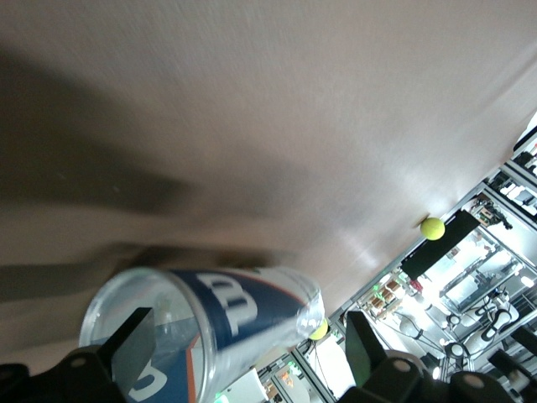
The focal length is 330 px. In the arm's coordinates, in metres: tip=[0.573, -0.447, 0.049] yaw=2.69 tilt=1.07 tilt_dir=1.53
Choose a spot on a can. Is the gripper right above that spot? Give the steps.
Can: at (209, 323)
Going straight down, the gripper lands at: (241, 315)
Offset right in the image ≈ -0.015 m
Offset up in the image ≈ 0.021 m, ignoring height (the point only appears below the landing spot because of the viewpoint)
Image right, in the arm's axes = (cos(yaw), sin(yaw)) = (cos(2.69), sin(2.69)) = (-0.900, 0.436)
Image up, in the arm's axes = (-sin(yaw), cos(yaw)) = (-0.436, -0.900)
Move = offset right · image right + offset up · image up = -0.015 · (-0.900, 0.436) + 0.021 · (-0.436, -0.900) = (0.004, -0.025) m
New position = tip + move = (0.573, -0.447) + (0.004, -0.025) = (0.577, -0.472) m
Distance to move = √(0.004² + (-0.025)²) = 0.025 m
Lined up (within 0.02 m)? 0.025 ≥ 0.02, so no
